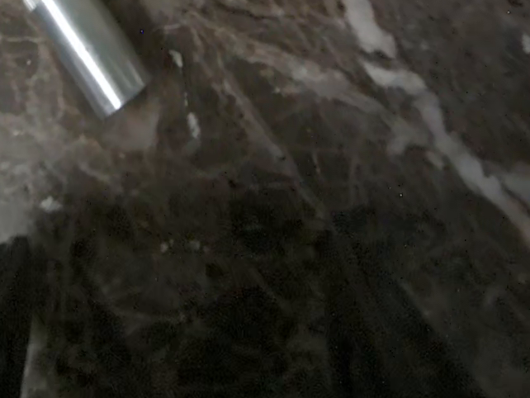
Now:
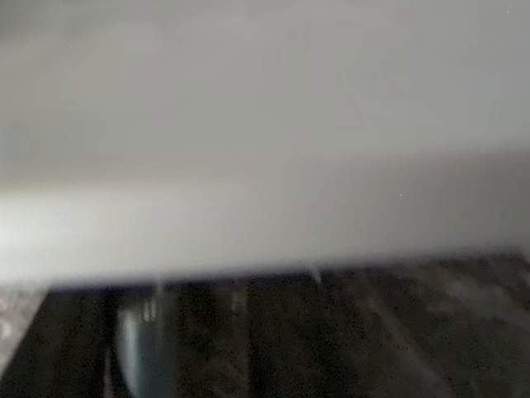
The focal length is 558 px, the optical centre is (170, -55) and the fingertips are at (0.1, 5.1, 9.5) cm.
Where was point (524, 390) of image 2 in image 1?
[359, 162]
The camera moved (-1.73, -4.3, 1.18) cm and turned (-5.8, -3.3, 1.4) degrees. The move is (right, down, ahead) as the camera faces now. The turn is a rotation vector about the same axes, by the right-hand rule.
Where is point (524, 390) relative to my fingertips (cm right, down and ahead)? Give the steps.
Same point in image 1: (359, 162)
Lens distortion: small
With the camera's turn undone = (359, 162) rotated by (5.8, 3.3, -1.4) degrees = (393, 98)
Shift in y = 98 - 390 = -292 px
Pixels from centre = 98 - (-55) = 153 px
Depth = (focal length · move down - pixels from centre · move ahead) / shift = (558 · (-4.3) - 153 · 1.18) / (-292) = (-2399.4 - 180.54) / (-292) = -2579.94 / (-292) = 8.8 cm
Right of the camera ≈ 5.6 cm
Down from the camera ≈ 6.6 cm
Offset = (right, down, depth) - fingertips = (5.6, 6.6, 8.8) - (0.1, 5.1, 9.5) = (5.5, 1.5, -0.7) cm
Between the fingers? no
